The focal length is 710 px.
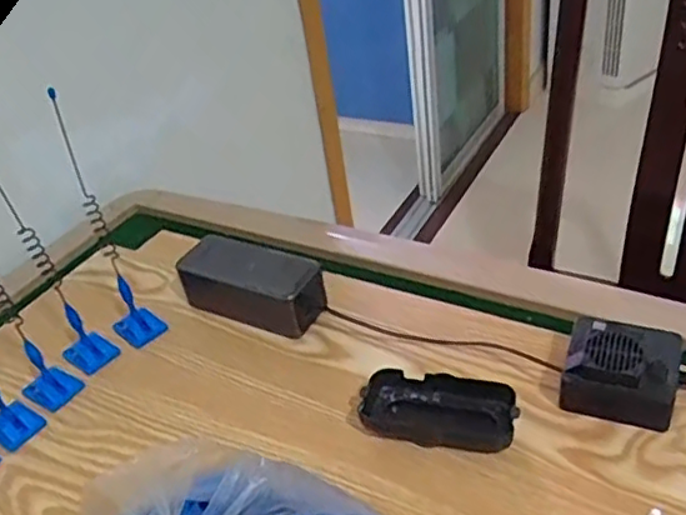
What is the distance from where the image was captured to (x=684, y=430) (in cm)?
49.3

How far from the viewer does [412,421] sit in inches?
20.65

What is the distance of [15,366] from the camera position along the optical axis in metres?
0.639

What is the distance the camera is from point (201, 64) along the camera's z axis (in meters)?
1.106

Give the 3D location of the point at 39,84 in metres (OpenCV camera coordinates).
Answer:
(-0.441, -0.251, 1.046)

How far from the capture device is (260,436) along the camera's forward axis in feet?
1.756

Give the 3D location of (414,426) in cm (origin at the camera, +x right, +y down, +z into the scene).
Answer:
(5.2, 12.4, 52.2)

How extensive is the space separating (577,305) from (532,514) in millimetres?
224

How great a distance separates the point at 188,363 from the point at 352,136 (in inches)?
76.79

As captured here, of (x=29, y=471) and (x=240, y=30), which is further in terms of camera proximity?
(x=240, y=30)

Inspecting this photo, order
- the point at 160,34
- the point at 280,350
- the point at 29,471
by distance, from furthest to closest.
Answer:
the point at 160,34 → the point at 280,350 → the point at 29,471

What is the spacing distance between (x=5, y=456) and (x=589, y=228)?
151.6 centimetres

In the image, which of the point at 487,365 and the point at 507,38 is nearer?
the point at 487,365

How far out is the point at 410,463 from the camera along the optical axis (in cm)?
50.3

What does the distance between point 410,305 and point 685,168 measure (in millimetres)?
617

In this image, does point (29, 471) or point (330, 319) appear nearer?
point (29, 471)

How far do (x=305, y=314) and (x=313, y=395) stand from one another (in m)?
0.073

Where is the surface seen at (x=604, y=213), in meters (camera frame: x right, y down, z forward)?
(0.639, -0.108, 1.729)

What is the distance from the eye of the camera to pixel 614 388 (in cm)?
49.1

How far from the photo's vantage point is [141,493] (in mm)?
405

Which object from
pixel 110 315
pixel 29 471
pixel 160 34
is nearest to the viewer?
pixel 29 471

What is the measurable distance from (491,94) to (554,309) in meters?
1.790

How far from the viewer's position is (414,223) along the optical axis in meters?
2.160
